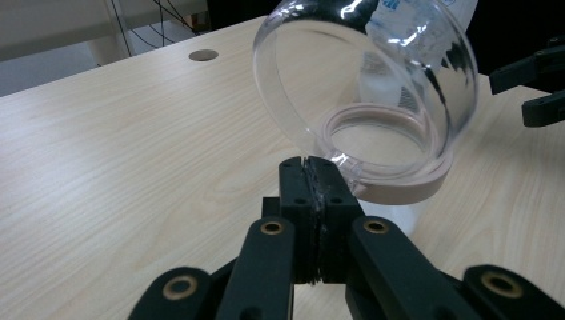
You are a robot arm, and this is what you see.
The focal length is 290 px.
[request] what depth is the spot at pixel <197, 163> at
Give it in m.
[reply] 0.287 meters
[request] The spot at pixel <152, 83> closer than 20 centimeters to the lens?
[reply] No
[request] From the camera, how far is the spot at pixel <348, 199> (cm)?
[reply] 8.2 centimeters
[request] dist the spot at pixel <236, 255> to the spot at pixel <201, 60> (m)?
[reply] 0.360 meters
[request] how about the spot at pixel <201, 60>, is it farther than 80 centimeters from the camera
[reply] No
